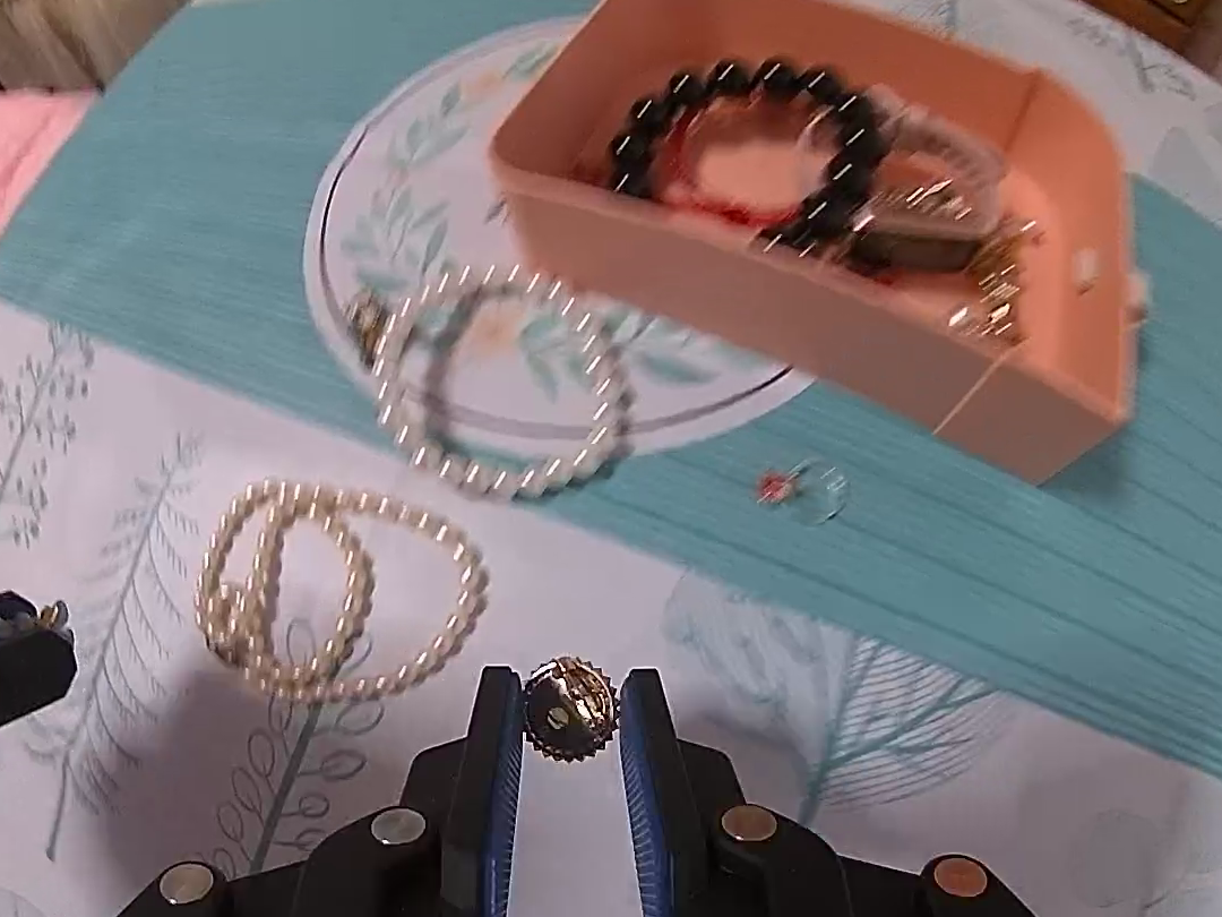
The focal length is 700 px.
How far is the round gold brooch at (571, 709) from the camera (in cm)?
13.3
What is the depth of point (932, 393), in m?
0.161
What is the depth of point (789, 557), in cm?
17.4
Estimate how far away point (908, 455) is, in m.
0.176
